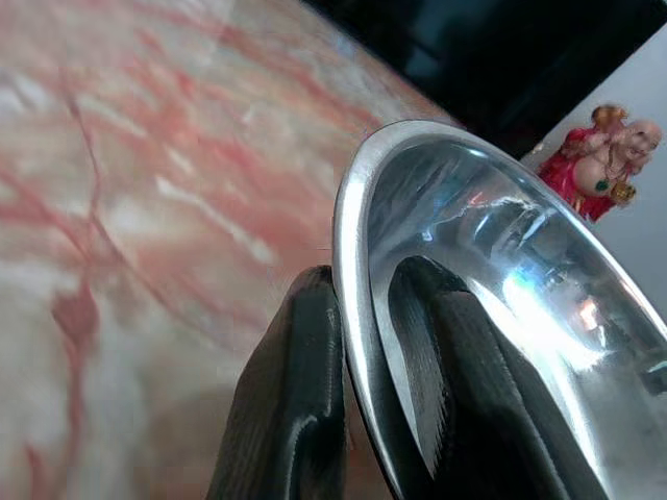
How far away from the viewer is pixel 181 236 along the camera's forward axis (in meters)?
0.206

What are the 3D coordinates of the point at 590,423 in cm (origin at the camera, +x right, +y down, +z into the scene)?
(10.3, 7.0, 17.3)

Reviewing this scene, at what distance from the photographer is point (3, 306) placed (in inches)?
5.38

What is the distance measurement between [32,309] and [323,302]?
0.121 metres

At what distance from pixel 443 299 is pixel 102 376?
0.119 m

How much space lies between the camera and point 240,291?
20.4 centimetres

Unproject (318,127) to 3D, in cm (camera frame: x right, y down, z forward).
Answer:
(-1.9, -12.1, 41.5)

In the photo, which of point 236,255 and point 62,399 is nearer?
point 62,399

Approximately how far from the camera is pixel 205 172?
0.834 ft

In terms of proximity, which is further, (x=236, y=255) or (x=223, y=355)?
(x=236, y=255)

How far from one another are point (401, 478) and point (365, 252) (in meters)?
0.043

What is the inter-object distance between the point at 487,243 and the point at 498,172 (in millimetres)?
32

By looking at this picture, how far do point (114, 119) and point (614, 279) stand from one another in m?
0.265

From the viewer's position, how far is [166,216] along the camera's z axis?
0.210 meters

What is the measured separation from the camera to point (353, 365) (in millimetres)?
73

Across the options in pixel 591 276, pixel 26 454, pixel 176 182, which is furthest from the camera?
pixel 176 182

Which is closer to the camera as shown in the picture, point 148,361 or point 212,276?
point 148,361

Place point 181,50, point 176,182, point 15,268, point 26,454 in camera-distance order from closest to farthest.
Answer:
point 26,454, point 15,268, point 176,182, point 181,50

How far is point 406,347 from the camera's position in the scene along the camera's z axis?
0.088 metres

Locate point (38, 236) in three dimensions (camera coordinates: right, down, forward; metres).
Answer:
(-0.115, -0.006, 0.161)

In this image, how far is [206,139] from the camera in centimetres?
28.1

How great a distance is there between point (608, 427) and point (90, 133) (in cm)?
27.5

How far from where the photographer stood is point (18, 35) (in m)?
0.239
